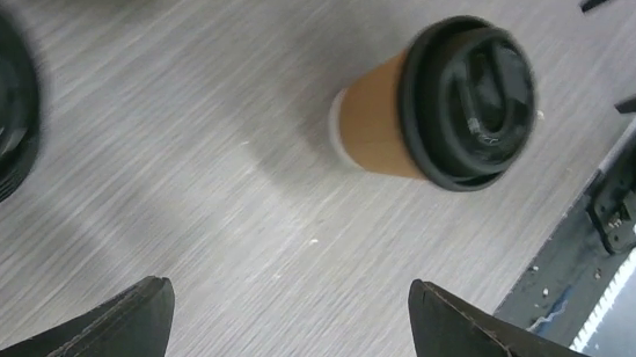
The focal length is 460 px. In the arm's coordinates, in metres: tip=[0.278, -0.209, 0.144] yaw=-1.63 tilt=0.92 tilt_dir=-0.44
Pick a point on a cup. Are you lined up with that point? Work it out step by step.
Cup: pixel (444, 114)
Where the gripper would land if it went straight down: (192, 254)
Offset right in the image: about 0.093 m
Offset up in the image: about 0.071 m
Image right, in the arm's axes = (cos(yaw), sin(yaw)) = (cos(-1.63), sin(-1.63)) = (-0.059, -0.998)
Image up, in the arm's axes = (-sin(yaw), cos(yaw)) = (0.998, -0.059)
Move = offset right * image right + offset up * image up = 0.093 * (-0.059, -0.998) + 0.071 * (0.998, -0.059) = (0.065, -0.097) m
New position = tip + move = (0.278, -0.209) + (0.065, -0.097) = (0.343, -0.306) m
Distance to move = sqrt(0.065^2 + (-0.097)^2) = 0.117 m
Lined up (within 0.02 m)? 0.117 >= 0.02, so no
